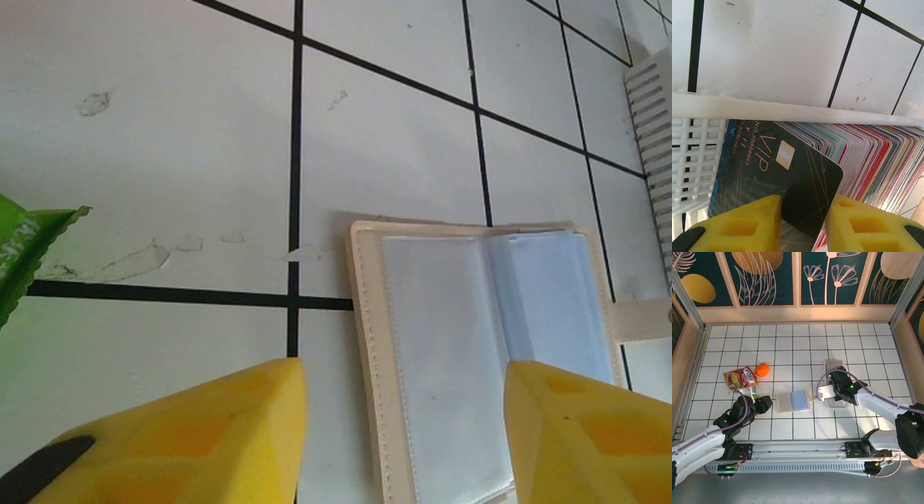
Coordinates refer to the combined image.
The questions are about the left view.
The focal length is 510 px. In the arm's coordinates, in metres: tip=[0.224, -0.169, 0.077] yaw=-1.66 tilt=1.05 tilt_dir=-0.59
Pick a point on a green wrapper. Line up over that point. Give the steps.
Green wrapper: pixel (15, 261)
Going straight down, the gripper lands at: (244, 394)
Offset right in the picture ≈ -0.061 m
Offset up in the picture ≈ 0.024 m
Picture right, in the arm's axes = (cos(yaw), sin(yaw)) = (cos(-1.66), sin(-1.66)) = (-0.089, -0.996)
Picture up, in the arm's axes = (-sin(yaw), cos(yaw)) = (0.996, -0.089)
Move = offset right × picture right + offset up × picture up = -0.061 × (-0.089, -0.996) + 0.024 × (0.996, -0.089) = (0.029, 0.059) m
Goal = tip + move = (0.224, -0.169) + (0.029, 0.059) = (0.253, -0.110) m
Length of the move = √(0.029² + 0.059²) = 0.066 m
Lined up before the move (within 0.02 m)? 0.066 ≥ 0.02, so no
